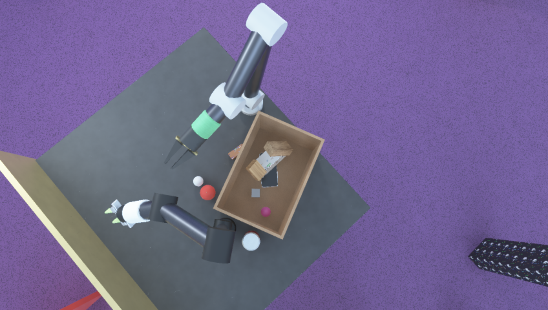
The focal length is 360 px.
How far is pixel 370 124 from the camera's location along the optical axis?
98.36 inches

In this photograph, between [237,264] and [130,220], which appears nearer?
[130,220]

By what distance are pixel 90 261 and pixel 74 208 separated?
309 mm

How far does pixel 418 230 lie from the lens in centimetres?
239.8

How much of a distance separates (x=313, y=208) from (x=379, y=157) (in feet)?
3.857

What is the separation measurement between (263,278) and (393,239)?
1287 millimetres

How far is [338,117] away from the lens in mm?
2498

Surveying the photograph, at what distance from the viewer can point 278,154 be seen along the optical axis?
1.331 metres

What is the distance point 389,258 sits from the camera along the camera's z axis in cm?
236.2

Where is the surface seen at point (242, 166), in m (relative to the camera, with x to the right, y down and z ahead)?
(-0.131, 0.046, 1.465)

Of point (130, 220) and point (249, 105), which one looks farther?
point (249, 105)

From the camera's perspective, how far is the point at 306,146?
1452 mm

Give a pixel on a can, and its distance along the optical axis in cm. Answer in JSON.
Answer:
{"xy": [251, 240], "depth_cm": 130.6}

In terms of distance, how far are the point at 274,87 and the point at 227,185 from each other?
4.538 ft

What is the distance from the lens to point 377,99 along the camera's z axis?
252.9 centimetres

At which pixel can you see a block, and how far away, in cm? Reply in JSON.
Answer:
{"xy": [256, 170], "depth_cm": 133.2}

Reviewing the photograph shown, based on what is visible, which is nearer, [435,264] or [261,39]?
[261,39]

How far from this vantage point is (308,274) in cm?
232.6

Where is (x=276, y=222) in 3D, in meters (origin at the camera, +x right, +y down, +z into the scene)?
(0.009, 0.272, 1.437)
